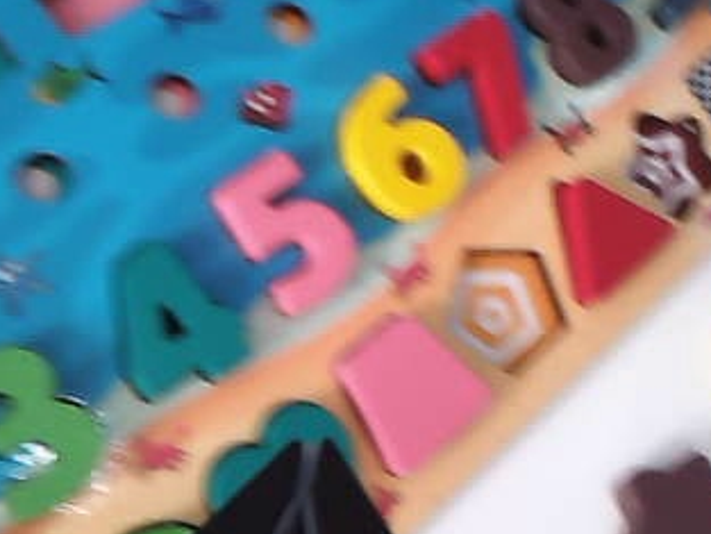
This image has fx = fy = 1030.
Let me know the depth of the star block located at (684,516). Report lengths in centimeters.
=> Approximately 25.9 centimeters.
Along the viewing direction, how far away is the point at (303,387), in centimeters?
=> About 25.1 centimeters.
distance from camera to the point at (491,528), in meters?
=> Depth: 0.260 meters.
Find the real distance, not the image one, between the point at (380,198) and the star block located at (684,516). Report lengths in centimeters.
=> Roughly 11.2 centimeters in a straight line.
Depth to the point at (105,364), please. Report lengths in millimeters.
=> The depth is 237 millimeters.
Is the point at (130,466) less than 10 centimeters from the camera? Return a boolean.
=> False
